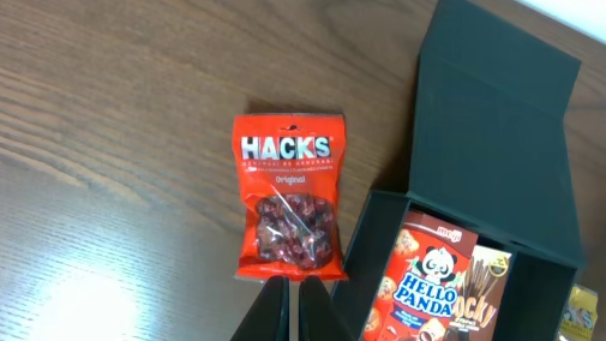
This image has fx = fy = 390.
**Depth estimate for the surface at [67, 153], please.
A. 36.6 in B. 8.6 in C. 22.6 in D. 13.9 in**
D

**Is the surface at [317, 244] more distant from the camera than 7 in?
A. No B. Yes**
B

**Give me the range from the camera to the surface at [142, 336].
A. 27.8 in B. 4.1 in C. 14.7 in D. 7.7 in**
C

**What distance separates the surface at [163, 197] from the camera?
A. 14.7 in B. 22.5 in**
A

